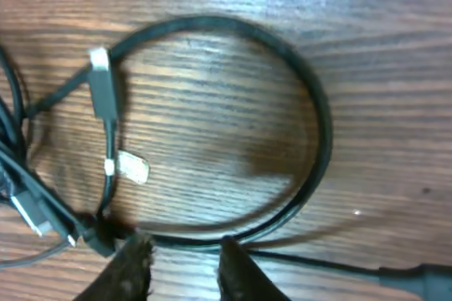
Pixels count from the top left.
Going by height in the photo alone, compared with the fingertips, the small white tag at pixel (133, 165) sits higher.
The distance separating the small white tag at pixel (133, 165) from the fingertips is 0.054 metres.
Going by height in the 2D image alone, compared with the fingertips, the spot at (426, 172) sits higher.
